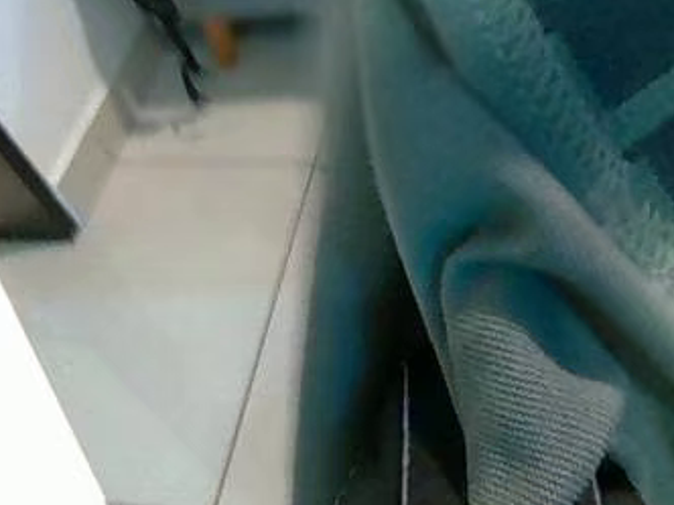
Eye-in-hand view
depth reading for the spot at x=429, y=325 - 3 in
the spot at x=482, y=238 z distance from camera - 3 in
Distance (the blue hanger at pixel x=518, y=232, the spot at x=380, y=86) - Blue hanger not visible
